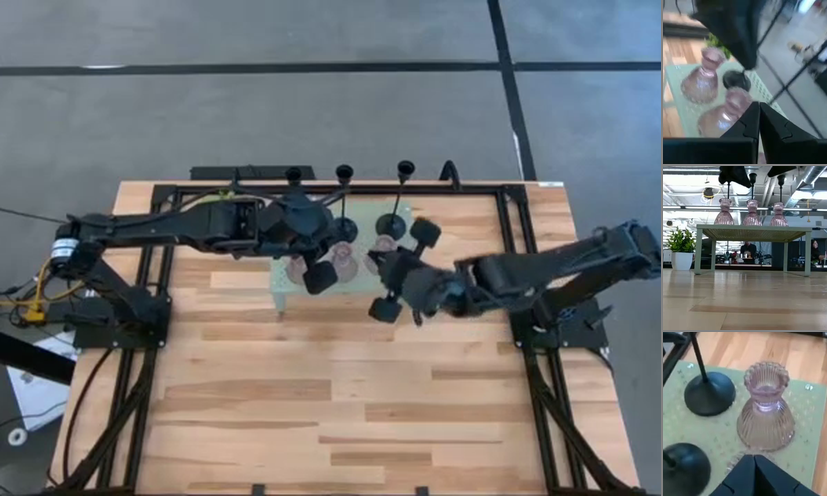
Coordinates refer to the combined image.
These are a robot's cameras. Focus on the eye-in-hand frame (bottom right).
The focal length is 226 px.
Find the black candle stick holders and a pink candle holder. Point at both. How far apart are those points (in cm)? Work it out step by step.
Black candle stick holders: pixel (680, 472), depth ≈ 23.7 cm
Pink candle holder: pixel (765, 408), depth ≈ 21.9 cm
Gap across the image ≈ 10.9 cm
Depth gap = 23.7 - 21.9 = 1.8 cm
Total distance = sqrt(gap across the image^2 + depth gap^2) = sqrt(10.9^2 + 1.8^2) = 11.0 cm
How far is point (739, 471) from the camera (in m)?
0.09
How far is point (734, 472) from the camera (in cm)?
8.6
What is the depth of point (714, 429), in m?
0.29
